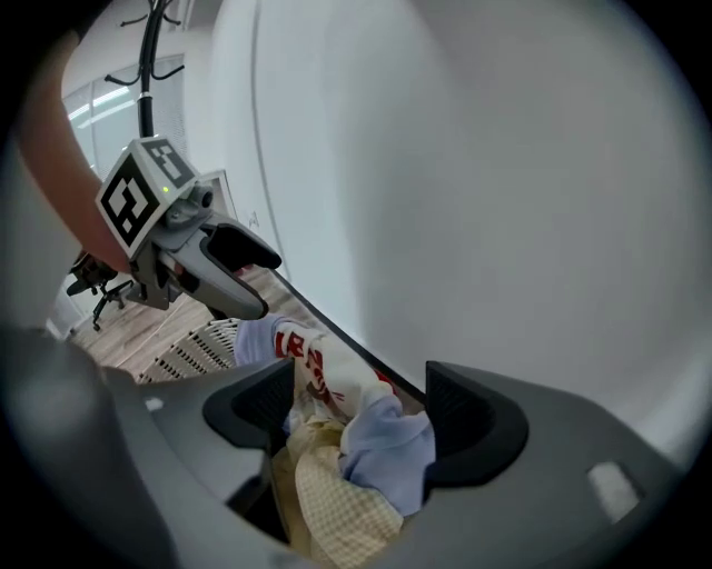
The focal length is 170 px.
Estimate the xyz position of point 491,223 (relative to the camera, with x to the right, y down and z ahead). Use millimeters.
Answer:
(151, -61, 158)

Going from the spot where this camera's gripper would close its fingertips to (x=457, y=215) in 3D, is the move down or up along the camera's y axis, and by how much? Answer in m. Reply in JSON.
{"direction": "up", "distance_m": 0.130}

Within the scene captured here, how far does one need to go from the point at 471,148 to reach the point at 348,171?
0.20 metres

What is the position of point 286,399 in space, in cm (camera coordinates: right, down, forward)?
(-3.5, 5.8, 6.5)

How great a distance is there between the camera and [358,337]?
0.54 m

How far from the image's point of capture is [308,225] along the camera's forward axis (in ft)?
1.43

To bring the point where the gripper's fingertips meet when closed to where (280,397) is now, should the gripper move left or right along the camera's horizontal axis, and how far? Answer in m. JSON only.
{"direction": "left", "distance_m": 0.028}

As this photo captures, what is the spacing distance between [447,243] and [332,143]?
0.868 ft

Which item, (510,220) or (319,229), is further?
(319,229)

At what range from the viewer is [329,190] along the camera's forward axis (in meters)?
0.32

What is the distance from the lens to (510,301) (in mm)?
174

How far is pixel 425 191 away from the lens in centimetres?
19.7

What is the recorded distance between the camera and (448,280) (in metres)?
0.23

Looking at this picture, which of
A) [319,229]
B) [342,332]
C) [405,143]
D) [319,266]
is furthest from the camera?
[342,332]

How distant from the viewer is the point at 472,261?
0.20 meters

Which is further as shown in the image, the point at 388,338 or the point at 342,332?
the point at 342,332

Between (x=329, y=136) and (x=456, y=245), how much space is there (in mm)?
286

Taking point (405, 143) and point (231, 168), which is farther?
point (231, 168)

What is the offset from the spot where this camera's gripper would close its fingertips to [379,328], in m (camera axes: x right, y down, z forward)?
(0.060, 0.084, 0.321)

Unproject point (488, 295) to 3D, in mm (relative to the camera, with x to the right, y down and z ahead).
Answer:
(176, 25, 194)

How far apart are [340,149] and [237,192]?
3.134 ft

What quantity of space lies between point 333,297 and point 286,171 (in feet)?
1.31

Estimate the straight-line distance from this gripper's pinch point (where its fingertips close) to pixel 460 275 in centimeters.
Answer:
19.4

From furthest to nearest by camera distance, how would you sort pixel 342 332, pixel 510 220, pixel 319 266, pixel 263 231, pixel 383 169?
pixel 263 231 > pixel 342 332 > pixel 319 266 > pixel 383 169 > pixel 510 220

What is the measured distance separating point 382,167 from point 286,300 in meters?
0.77

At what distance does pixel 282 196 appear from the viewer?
0.47 meters

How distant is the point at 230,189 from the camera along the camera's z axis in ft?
2.96
